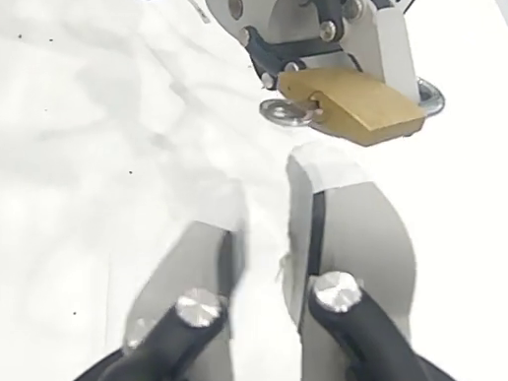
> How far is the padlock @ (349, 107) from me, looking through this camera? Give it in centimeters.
~16.0 centimeters
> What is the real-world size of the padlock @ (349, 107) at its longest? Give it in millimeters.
~53 millimeters
